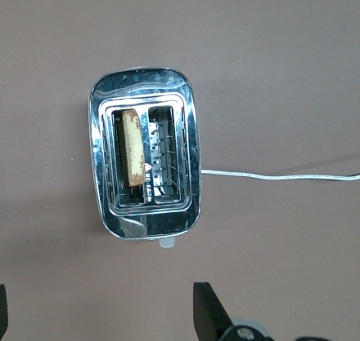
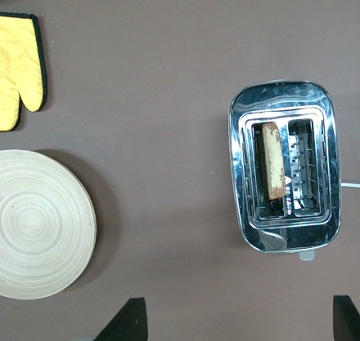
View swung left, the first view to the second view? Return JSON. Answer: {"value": "yes"}
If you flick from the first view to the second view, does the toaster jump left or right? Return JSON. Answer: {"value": "right"}
